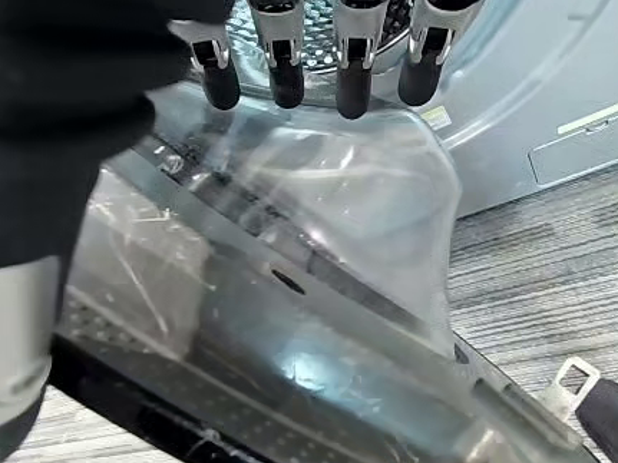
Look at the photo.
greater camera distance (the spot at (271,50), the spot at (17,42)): The spot at (271,50).
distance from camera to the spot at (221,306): 135 millimeters.
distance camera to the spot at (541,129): 488 millimeters.
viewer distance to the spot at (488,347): 580 millimeters.
